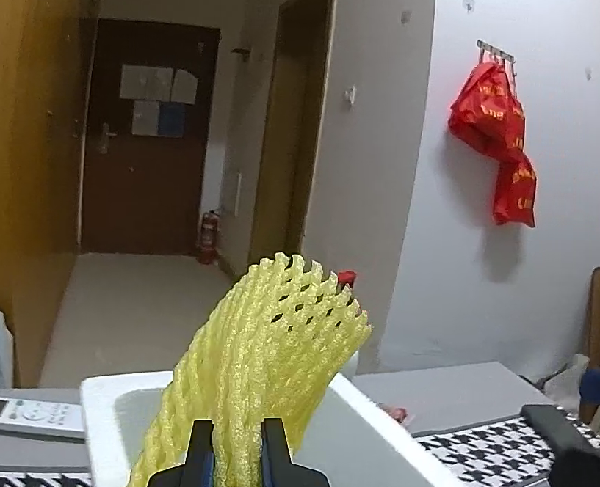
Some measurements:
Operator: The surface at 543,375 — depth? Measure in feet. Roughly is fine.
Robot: Looks like 7 feet.
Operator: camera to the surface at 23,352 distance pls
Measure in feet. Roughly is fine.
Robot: Looks like 4 feet.
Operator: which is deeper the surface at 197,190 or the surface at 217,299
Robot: The surface at 197,190 is farther.
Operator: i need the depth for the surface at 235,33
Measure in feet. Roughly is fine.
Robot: Somewhere near 12 feet.
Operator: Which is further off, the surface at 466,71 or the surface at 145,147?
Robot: The surface at 145,147 is further.
